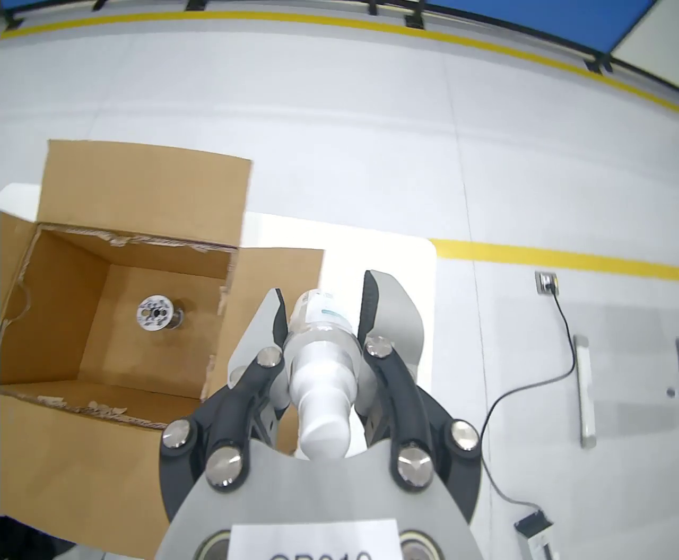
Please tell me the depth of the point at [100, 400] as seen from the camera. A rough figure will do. I'd say 13 inches.
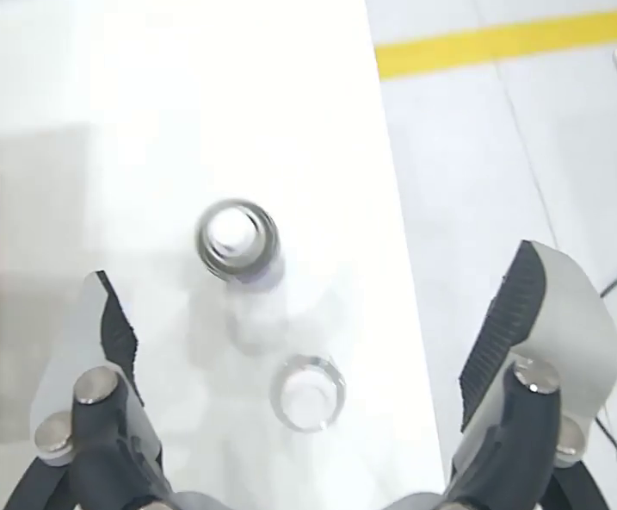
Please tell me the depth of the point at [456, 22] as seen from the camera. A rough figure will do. I'd say 38 inches.
